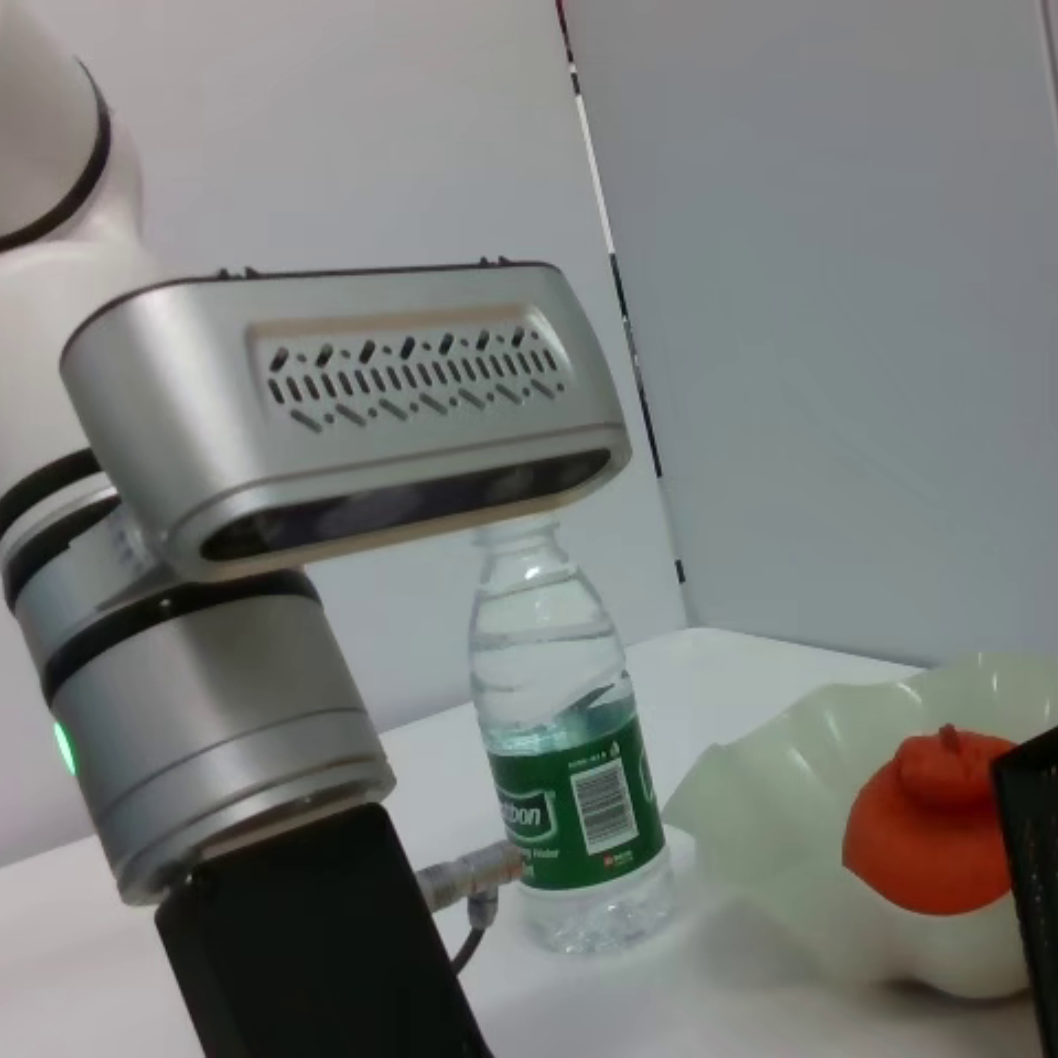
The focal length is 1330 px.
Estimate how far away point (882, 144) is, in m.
0.687
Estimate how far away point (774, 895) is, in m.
0.419
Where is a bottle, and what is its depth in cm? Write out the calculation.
Location: (556, 706)
Edges: (487, 751), (636, 719)
Size in pixels = √((636 − 487)² + (751 − 719)²) = 152 px
True size ≈ 5.7 cm
Depth = focal length × true size / size in pixels = 1330 × 5.7 / 152 = 49.9 cm
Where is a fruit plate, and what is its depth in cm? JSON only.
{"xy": [761, 803], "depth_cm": 52.4}
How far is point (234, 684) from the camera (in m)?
0.271
